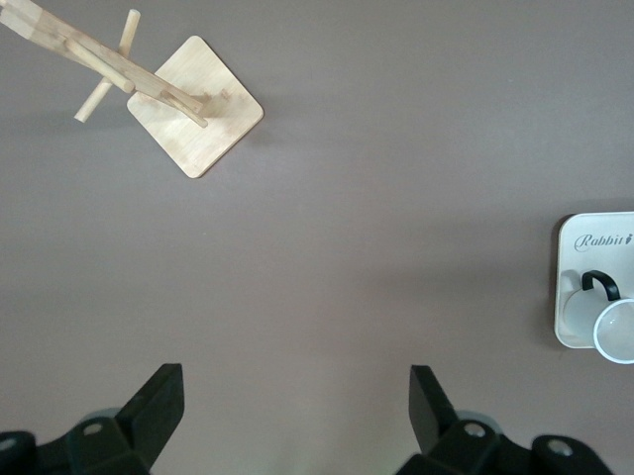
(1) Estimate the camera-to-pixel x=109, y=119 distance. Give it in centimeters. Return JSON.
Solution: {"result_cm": 62}
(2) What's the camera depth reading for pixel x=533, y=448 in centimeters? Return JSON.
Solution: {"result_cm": 10}
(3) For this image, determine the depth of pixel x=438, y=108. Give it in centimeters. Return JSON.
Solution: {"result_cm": 59}
